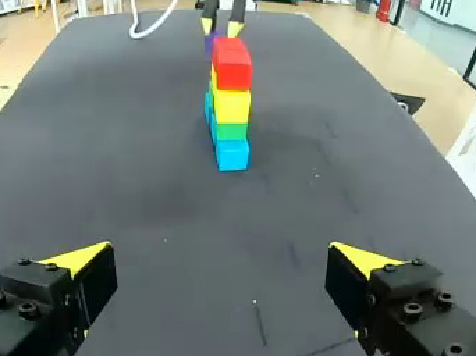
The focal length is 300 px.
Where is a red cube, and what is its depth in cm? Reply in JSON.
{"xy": [233, 67], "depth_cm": 25.8}
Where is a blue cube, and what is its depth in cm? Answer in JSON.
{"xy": [233, 153], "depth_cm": 30.5}
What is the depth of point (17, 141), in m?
0.32
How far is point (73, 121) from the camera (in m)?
0.36
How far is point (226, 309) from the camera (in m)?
0.20
